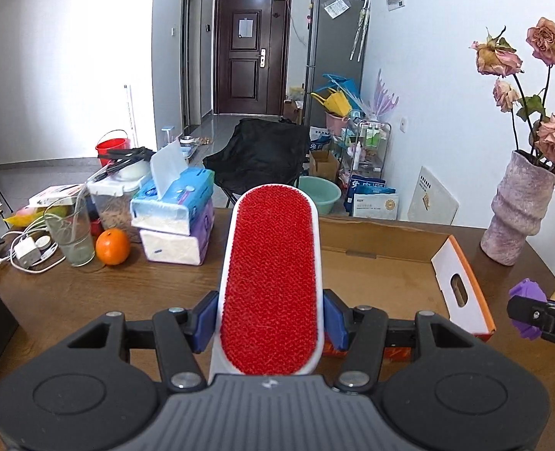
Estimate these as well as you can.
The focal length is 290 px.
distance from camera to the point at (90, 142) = 250 cm
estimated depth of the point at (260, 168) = 168 cm
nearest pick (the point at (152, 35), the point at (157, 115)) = the point at (152, 35)
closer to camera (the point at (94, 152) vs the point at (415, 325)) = the point at (415, 325)
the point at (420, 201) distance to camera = 142 cm
